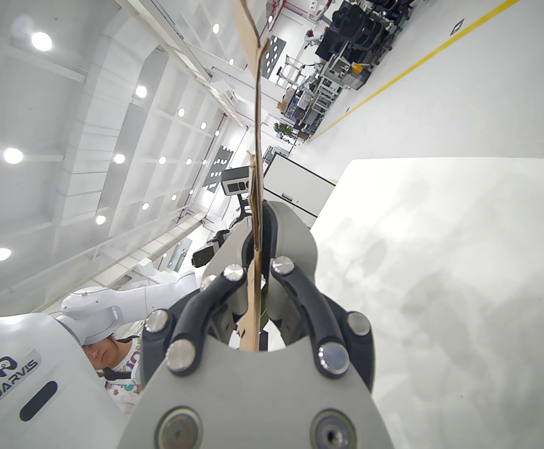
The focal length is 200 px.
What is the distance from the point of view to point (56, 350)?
0.339 m

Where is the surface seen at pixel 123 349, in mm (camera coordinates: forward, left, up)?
(822, 612, -594)

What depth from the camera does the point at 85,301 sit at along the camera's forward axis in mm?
478

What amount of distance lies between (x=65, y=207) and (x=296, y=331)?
506.8 centimetres

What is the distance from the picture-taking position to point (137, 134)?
164.96 inches

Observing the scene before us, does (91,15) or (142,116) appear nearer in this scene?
(91,15)

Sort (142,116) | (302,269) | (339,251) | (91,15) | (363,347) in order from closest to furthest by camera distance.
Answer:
(363,347) < (302,269) < (339,251) < (91,15) < (142,116)

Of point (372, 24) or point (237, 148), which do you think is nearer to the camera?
point (372, 24)

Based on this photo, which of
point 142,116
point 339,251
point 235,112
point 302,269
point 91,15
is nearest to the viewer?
point 302,269

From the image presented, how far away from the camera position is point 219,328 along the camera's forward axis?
0.246 feet

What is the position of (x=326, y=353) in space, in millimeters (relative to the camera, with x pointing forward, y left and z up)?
(55, -17, -40)

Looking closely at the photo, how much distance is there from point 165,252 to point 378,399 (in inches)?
266.58

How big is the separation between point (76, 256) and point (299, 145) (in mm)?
6050

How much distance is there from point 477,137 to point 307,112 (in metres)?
4.651

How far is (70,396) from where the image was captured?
30.9 centimetres

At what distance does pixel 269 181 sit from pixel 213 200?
17.434ft

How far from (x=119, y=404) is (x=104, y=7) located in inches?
165.48

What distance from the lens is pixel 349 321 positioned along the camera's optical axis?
0.068 metres

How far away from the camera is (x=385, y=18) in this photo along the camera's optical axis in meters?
2.488

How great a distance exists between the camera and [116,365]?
2.585ft

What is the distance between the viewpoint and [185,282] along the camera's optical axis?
1.921 feet

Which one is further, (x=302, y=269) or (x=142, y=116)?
(x=142, y=116)

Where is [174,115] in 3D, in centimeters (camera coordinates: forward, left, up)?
(493.7, 225.9, 240.0)
